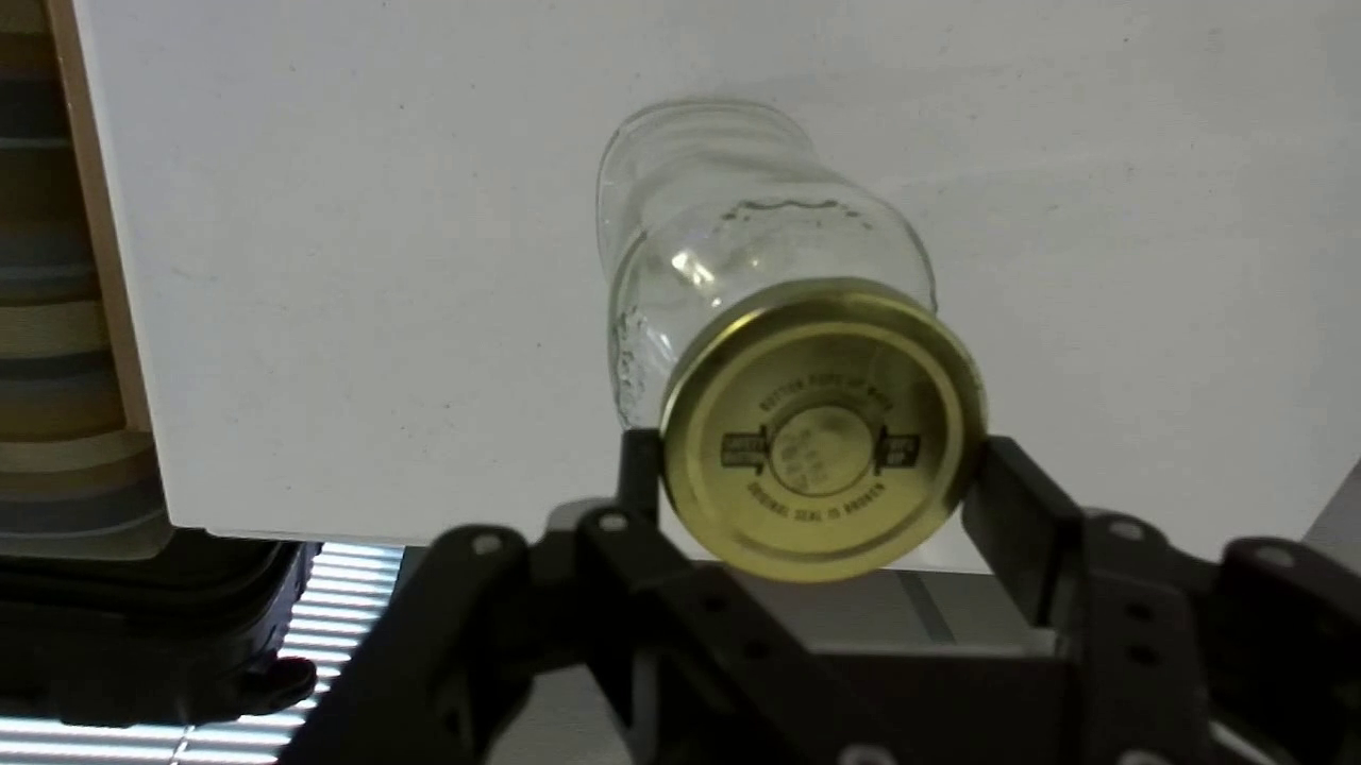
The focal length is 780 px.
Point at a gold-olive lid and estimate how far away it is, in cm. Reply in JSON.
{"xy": [824, 418], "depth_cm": 15.6}
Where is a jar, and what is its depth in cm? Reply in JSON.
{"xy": [791, 364], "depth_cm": 15.1}
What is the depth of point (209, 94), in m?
0.272
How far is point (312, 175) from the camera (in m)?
0.289
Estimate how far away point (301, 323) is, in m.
0.317
